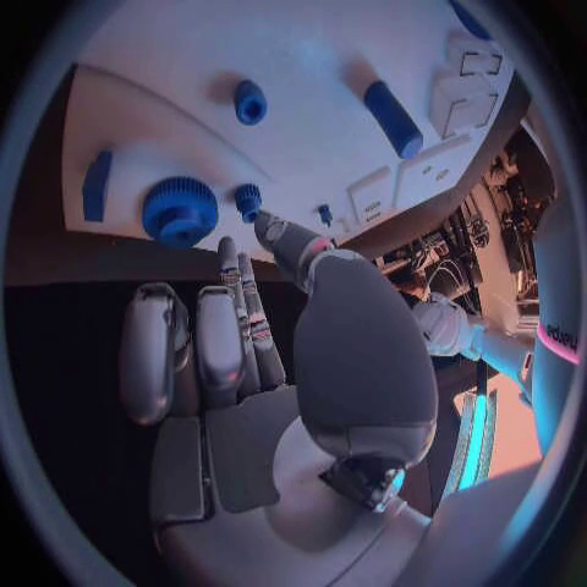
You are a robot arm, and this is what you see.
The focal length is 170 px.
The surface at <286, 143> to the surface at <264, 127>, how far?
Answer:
0.021 metres.
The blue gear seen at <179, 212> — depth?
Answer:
0.098 metres.
